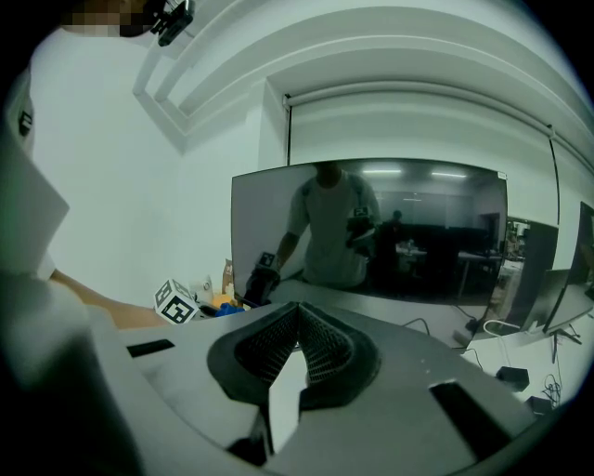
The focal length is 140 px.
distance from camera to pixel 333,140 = 59 cm
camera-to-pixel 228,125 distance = 60 cm
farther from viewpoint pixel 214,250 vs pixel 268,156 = pixel 214,250
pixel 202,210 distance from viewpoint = 76 cm
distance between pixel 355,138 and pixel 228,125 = 66 cm
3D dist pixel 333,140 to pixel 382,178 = 52 cm
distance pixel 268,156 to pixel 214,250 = 60 cm
